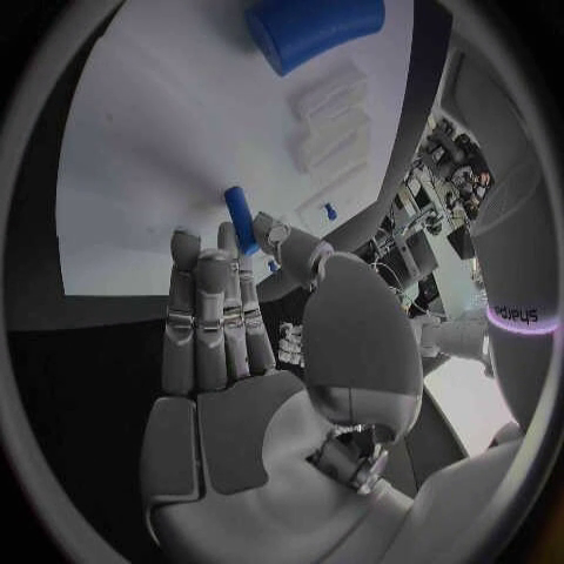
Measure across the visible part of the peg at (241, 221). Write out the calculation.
Real size: about 4.8 cm
Endpoints: (232, 187), (251, 253)
Apparent size = sqrt((251 - 232)^2 + (253 - 187)^2) = 69 px
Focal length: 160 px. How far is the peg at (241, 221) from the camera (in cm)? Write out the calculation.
Depth = focal length * real size / apparent size = 160 * 4.8 / 69 = 11.1 cm
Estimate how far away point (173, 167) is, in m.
0.080
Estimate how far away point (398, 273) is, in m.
1.054
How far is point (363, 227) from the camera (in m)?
0.432
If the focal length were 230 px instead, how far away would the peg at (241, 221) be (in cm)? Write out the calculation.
Depth = focal length * real size / apparent size = 230 * 4.8 / 69 = 16.0 cm
